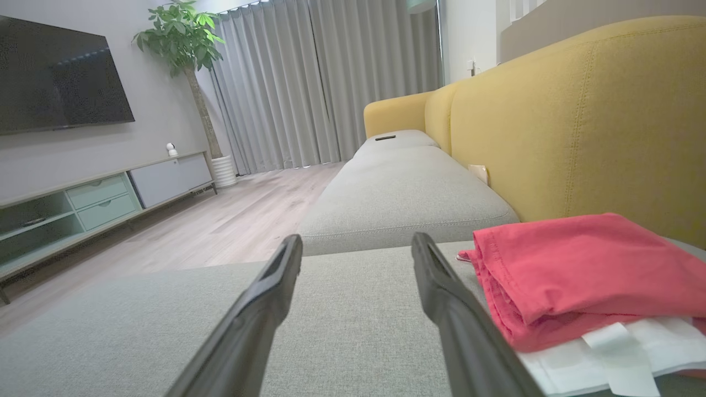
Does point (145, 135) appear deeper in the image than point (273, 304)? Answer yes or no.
Yes
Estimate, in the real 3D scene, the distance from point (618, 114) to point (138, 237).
263 cm
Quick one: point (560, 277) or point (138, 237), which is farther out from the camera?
Point (138, 237)
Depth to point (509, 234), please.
27 cm
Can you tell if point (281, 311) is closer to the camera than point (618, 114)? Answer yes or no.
Yes
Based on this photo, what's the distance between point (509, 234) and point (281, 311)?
26 cm
